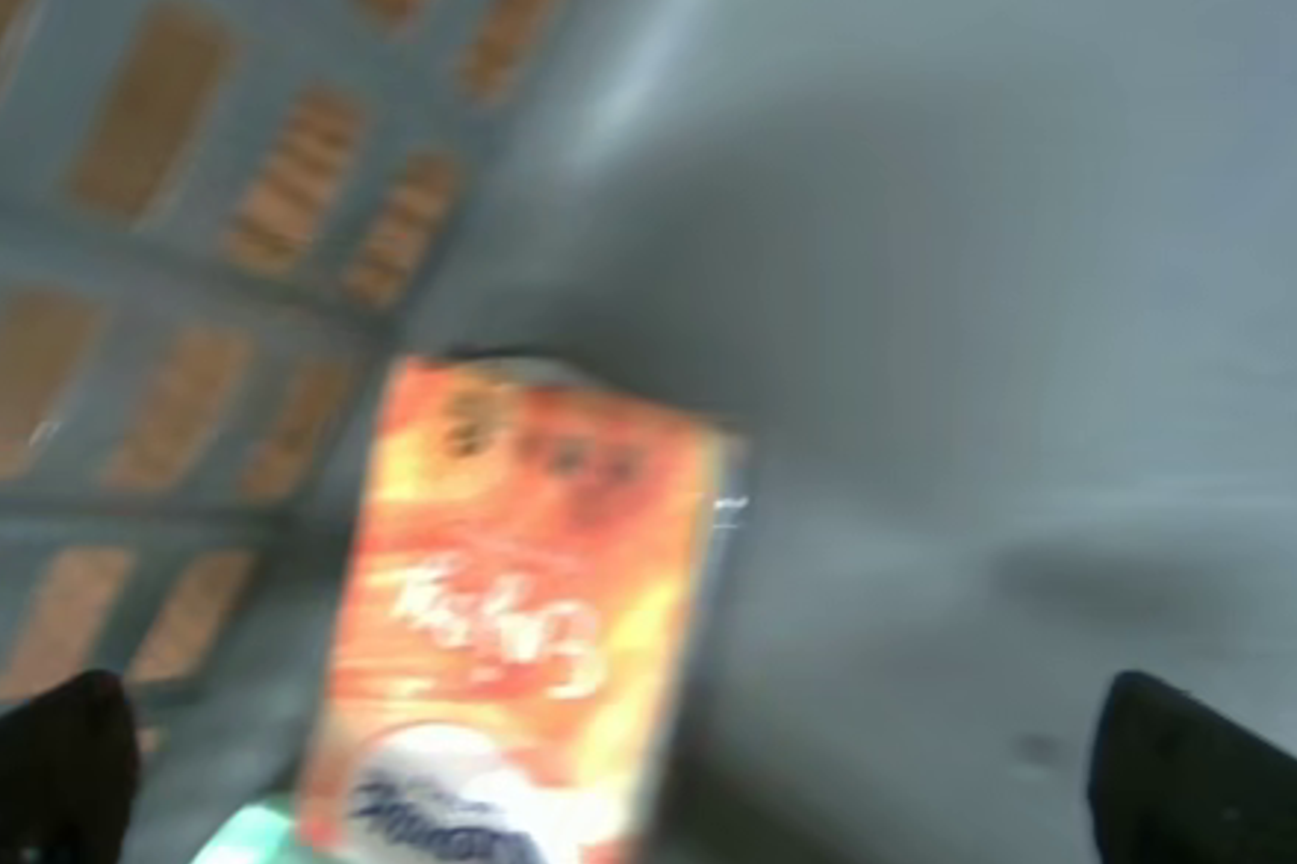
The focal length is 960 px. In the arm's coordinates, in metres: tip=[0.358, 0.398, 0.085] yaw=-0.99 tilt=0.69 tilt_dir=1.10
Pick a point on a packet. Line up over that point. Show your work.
Packet: pixel (552, 505)
Where the gripper would land: (748, 646)
Offset right in the image: about -0.020 m
Offset up in the image: about 0.022 m
Image right, in the arm's axes = (cos(yaw), sin(yaw)) = (cos(-0.99), sin(-0.99)) = (0.549, -0.836)
Image up, in the arm's axes = (-sin(yaw), cos(yaw)) = (0.836, 0.549)
Move = offset right * image right + offset up * image up = -0.020 * (0.549, -0.836) + 0.022 * (0.836, 0.549) = (0.007, 0.029) m
New position = tip + move = (0.358, 0.398) + (0.007, 0.029) = (0.365, 0.427) m
Distance to move = sqrt(0.007^2 + 0.029^2) = 0.030 m
Already lined up (within 0.02 m)? 0.030 >= 0.02, so no
